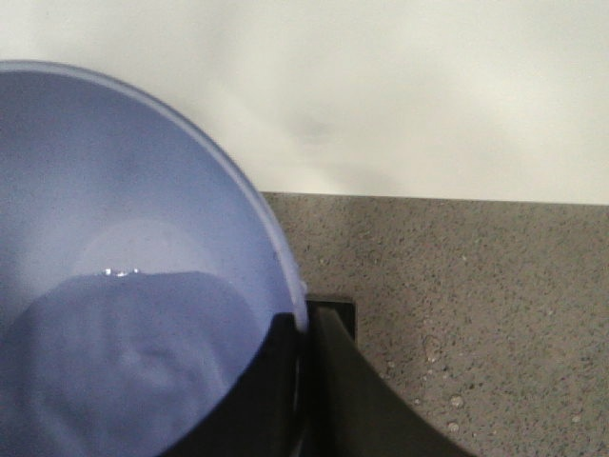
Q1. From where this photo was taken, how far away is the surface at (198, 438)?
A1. approx. 6.5 centimeters

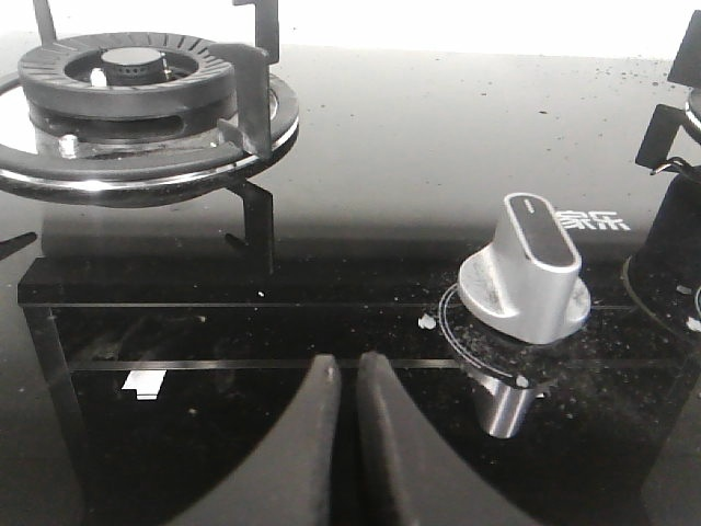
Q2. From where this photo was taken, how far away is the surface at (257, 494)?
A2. approx. 6.2 centimeters

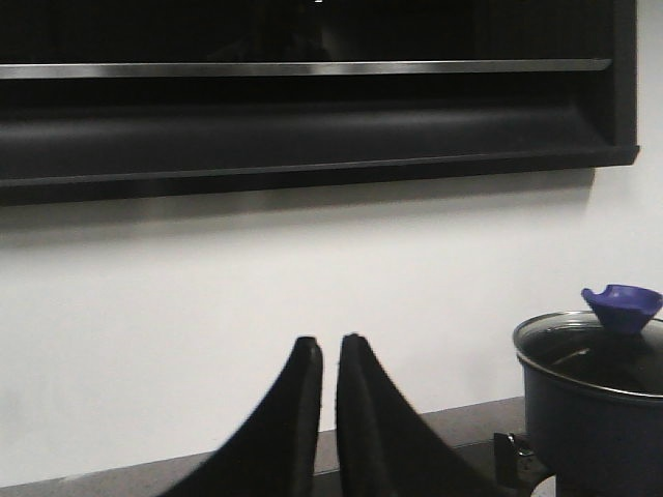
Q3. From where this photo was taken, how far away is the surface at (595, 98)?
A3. approx. 61.4 centimeters

